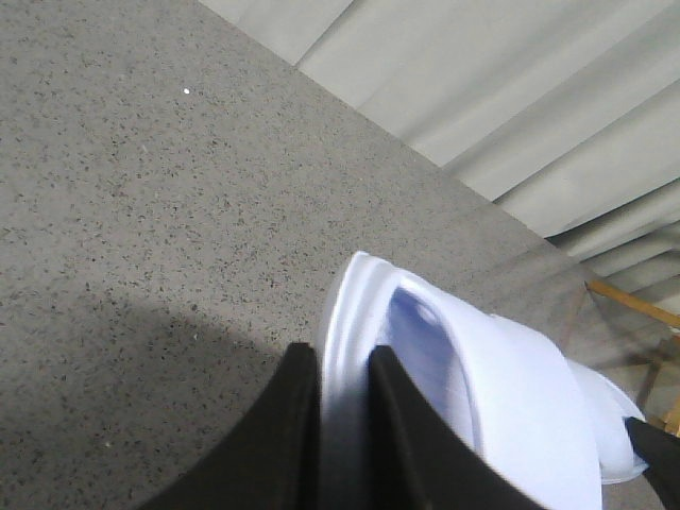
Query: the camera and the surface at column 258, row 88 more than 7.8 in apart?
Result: Yep.
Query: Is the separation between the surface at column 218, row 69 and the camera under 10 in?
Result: Nope.
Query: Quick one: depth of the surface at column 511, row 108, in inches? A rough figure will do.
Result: 24
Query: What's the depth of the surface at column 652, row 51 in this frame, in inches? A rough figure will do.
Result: 23
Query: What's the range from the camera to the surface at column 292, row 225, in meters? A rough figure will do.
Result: 0.42
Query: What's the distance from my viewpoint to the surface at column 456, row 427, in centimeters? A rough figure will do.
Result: 14
